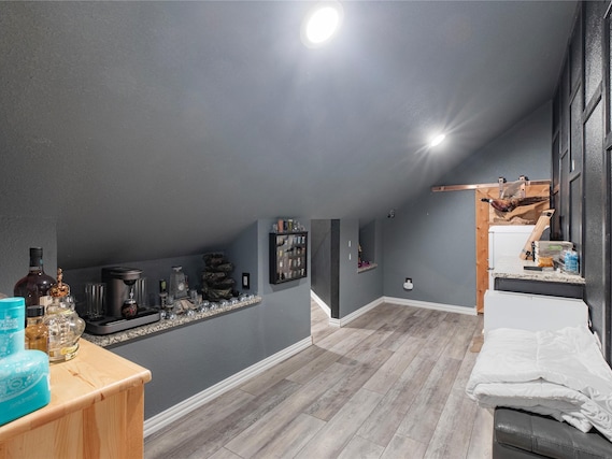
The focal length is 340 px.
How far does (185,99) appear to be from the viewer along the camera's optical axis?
1.52 meters

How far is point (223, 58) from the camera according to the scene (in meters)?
1.46

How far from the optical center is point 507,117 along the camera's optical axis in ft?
13.8

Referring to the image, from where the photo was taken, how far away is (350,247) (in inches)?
185

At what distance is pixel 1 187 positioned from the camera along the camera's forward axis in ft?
4.51

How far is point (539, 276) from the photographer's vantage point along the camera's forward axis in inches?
98.6

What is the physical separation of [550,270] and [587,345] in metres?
1.08

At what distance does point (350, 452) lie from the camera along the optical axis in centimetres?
206

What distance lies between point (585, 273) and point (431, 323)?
2.52 meters

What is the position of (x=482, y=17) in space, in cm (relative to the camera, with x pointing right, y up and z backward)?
(110, 132, -209)

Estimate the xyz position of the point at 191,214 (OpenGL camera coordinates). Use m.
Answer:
(-0.79, 0.10, -2.34)

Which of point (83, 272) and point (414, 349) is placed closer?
point (83, 272)

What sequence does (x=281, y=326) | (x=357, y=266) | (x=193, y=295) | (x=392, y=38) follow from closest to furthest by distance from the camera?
(x=392, y=38), (x=193, y=295), (x=281, y=326), (x=357, y=266)

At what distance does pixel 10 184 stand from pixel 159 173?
24.1 inches

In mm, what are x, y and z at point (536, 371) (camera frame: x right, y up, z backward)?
(1036, -639, -1509)

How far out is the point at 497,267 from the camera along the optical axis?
122 inches

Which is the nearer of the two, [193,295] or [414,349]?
[193,295]

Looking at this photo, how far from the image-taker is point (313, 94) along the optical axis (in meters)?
1.97

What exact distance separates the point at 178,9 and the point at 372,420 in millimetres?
2610

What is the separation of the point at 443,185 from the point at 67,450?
5.24 metres

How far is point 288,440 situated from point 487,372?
131 centimetres

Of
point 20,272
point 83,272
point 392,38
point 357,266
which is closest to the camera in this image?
point 20,272
